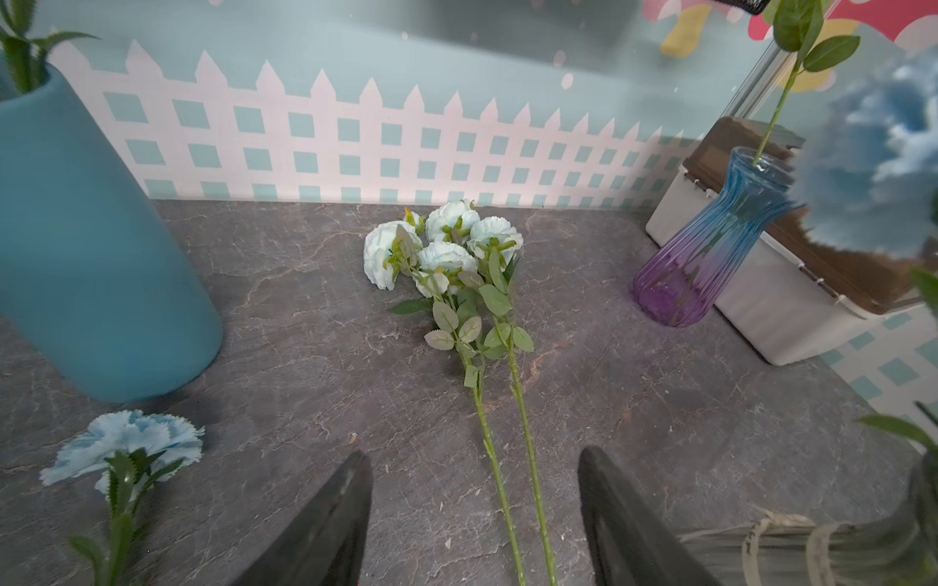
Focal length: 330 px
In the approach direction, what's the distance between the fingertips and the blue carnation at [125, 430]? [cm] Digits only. 8.4
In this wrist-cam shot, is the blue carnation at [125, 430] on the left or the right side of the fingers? left
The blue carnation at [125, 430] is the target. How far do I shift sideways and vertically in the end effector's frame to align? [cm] left by 22.1, down by 8.3
